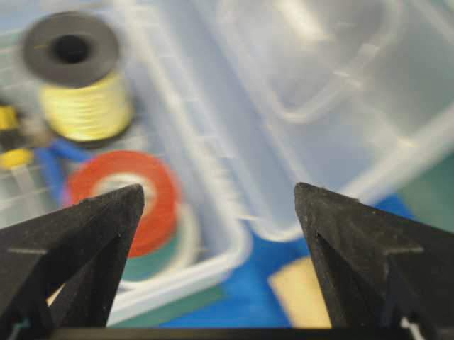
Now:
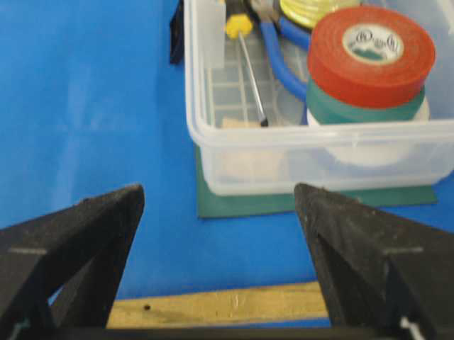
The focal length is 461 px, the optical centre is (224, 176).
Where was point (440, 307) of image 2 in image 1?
on the gripper
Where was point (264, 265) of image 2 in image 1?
out of view
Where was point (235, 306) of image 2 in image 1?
out of view
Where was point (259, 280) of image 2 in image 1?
out of view
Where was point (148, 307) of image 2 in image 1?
out of view
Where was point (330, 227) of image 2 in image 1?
on the gripper
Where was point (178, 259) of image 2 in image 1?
out of view
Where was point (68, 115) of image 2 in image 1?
out of view
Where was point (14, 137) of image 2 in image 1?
out of view
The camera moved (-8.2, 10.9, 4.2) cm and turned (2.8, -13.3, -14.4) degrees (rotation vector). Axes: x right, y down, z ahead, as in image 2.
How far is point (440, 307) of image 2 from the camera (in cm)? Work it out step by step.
In image 1: it moves with the camera, so can't triangulate
Estimated depth ≈ 7.7 cm
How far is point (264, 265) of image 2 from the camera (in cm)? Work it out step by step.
In image 1: out of view, so can't triangulate
Estimated depth ≈ 29.5 cm
